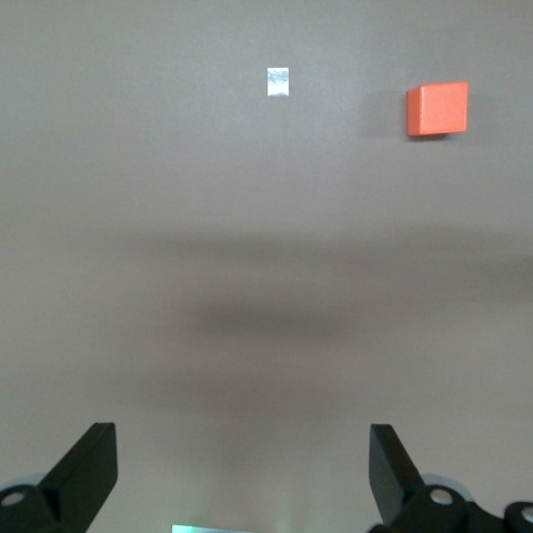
Figure out whether the red block lies left or right of the hand.
Right
Distance the end effector must still advance to come level with the red block? A rough figure will do. Don't use digits.
Three hundred two millimetres
Homework: in the wrist camera image, how far above or below the gripper axis is the red block? A rough figure will do. Don't use digits.
Two hundred ten millimetres up
